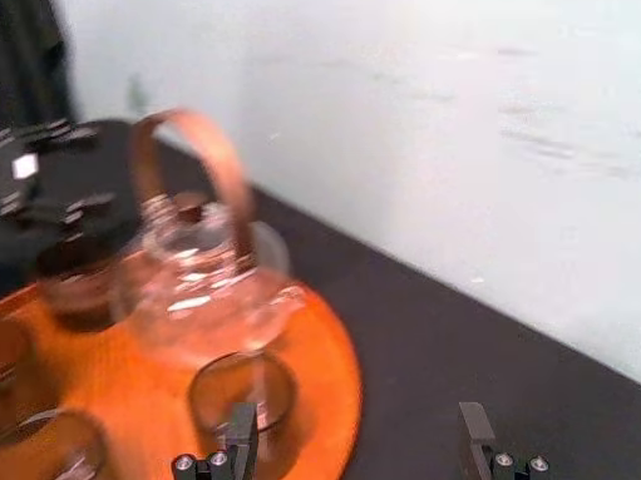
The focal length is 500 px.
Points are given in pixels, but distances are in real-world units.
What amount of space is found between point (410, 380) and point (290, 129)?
330 millimetres

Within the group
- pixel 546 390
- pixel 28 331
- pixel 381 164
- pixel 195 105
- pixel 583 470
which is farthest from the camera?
pixel 195 105

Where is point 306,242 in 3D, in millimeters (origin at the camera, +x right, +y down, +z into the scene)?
(-15, 3, 557)

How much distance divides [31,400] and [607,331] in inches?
17.06

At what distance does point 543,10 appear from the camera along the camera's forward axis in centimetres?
34.0

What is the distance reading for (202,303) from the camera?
0.355 meters

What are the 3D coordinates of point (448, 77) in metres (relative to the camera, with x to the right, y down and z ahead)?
(0.106, -0.134, 0.411)

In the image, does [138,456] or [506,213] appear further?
[506,213]

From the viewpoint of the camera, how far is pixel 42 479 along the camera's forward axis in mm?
296

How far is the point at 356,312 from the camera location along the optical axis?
454 mm

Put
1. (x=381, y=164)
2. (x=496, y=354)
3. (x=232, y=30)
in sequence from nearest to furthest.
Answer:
1. (x=496, y=354)
2. (x=381, y=164)
3. (x=232, y=30)

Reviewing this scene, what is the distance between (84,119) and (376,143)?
788 mm

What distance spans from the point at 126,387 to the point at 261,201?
1.046ft

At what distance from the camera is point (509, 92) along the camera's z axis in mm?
378

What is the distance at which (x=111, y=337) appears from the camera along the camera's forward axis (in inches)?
16.67

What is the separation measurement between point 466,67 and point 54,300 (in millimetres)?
374

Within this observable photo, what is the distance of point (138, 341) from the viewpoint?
37.3 cm

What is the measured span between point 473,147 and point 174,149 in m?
0.521

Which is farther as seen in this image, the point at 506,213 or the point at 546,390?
the point at 506,213

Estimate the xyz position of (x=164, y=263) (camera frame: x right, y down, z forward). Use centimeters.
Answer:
(-11.2, 1.8, 36.1)

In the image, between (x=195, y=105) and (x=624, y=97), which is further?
(x=195, y=105)

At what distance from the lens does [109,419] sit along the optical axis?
35.1 centimetres

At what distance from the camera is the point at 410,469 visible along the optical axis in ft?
1.039
